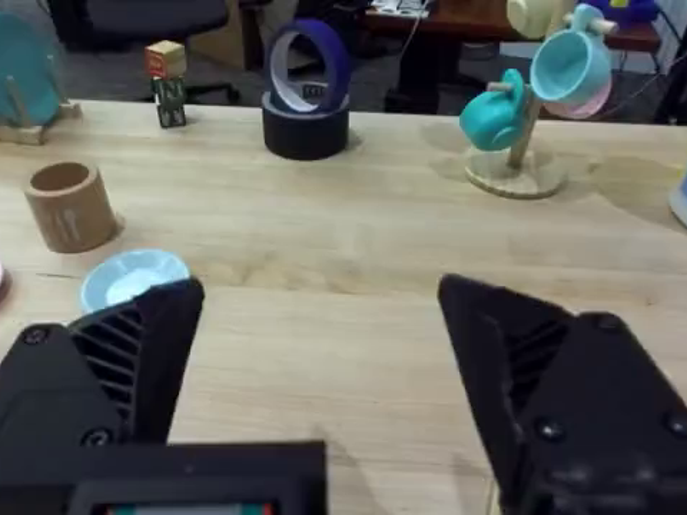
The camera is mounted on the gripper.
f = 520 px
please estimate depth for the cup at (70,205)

The cup at (70,205) sits about 39.8 cm away.

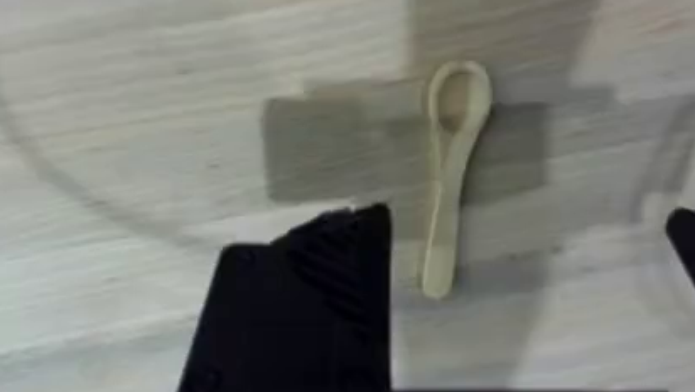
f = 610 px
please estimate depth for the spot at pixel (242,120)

The spot at pixel (242,120) sits about 24.9 cm away.

